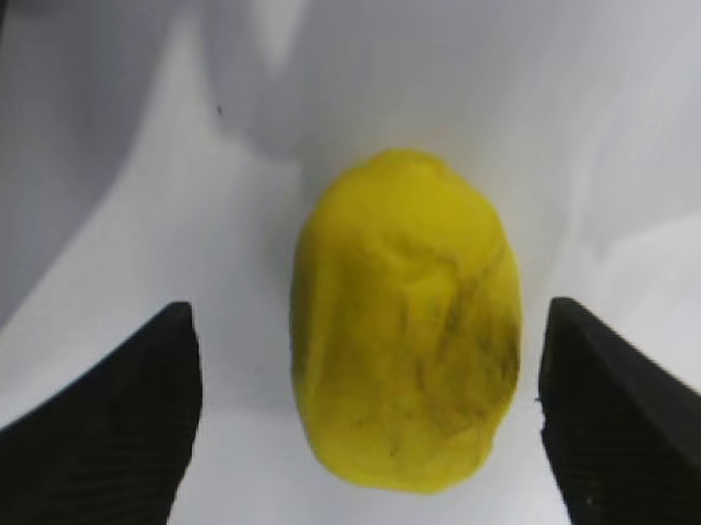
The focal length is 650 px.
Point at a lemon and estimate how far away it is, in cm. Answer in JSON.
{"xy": [405, 319], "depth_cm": 11.5}
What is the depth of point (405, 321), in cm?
11.5
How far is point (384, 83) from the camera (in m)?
0.150
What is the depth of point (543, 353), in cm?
12.0
